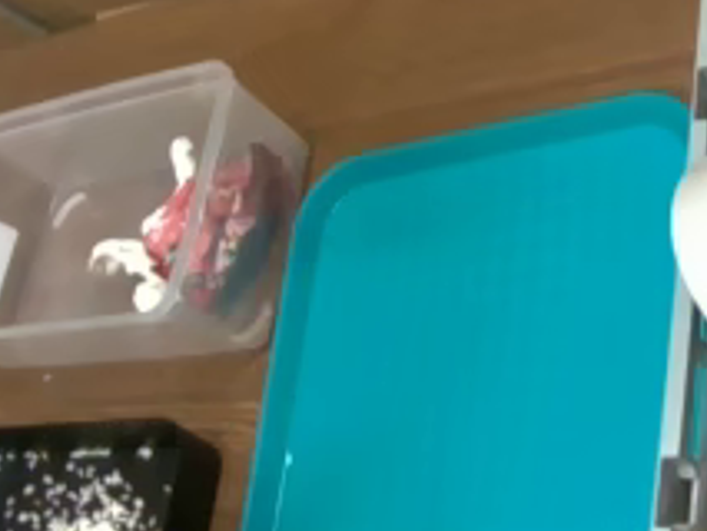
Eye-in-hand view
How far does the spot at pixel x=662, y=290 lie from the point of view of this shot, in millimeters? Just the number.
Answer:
576
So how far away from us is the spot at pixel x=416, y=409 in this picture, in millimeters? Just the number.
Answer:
655
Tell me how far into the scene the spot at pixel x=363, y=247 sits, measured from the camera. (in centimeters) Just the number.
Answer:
73.7
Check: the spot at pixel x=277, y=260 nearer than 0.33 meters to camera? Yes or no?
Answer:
No
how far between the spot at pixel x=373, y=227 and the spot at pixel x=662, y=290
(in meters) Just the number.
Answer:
0.226
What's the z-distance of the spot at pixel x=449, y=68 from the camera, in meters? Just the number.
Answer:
0.757
